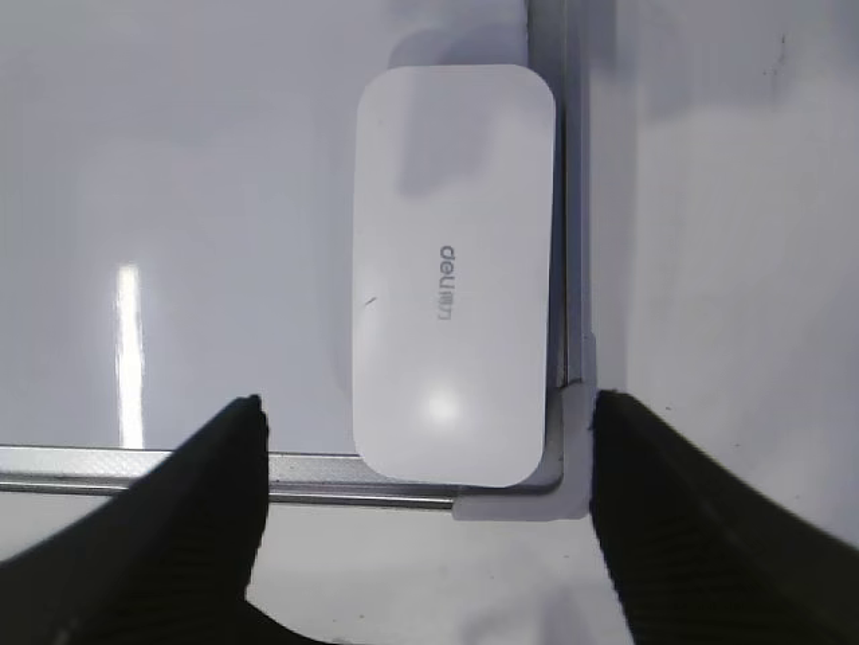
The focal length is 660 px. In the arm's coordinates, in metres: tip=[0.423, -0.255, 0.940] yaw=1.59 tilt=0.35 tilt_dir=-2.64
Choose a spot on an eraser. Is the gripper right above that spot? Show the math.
Eraser: at (452, 277)
Going straight down, the gripper lands at: (466, 349)
Offset right in the picture ~ -0.004 m
Offset up in the picture ~ 0.022 m
Picture right, in the arm's axes = (cos(yaw), sin(yaw)) = (cos(1.59), sin(1.59)) = (-0.019, 1.000)
Picture up, in the arm's axes = (-sin(yaw), cos(yaw)) = (-1.000, -0.019)
Move = offset right * picture right + offset up * picture up = -0.004 * (-0.019, 1.000) + 0.022 * (-1.000, -0.019) = (-0.022, -0.004) m
Goal = tip + move = (0.423, -0.255) + (-0.022, -0.004) = (0.401, -0.259) m
Length of the move = sqrt((-0.022)**2 + (-0.004)**2) = 0.022 m
Lined up (within 0.02 m)? 0.022 >= 0.02, so no
